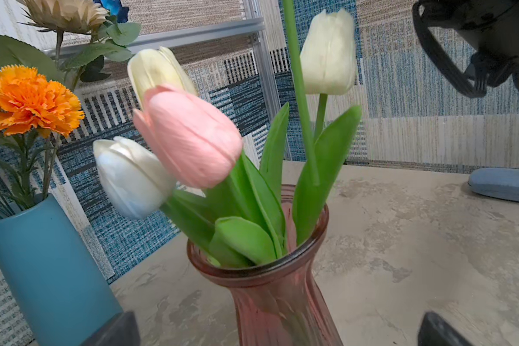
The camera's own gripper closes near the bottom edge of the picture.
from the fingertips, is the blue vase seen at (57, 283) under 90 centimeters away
yes
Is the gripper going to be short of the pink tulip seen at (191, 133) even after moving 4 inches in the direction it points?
no
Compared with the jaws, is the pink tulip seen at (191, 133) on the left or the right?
left
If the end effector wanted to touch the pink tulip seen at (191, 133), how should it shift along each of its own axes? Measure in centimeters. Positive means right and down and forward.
-3.1, -4.5, 4.6
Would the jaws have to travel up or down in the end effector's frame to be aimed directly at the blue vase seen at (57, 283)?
down
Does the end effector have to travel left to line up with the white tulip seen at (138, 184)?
yes
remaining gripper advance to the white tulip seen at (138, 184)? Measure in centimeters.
6.7
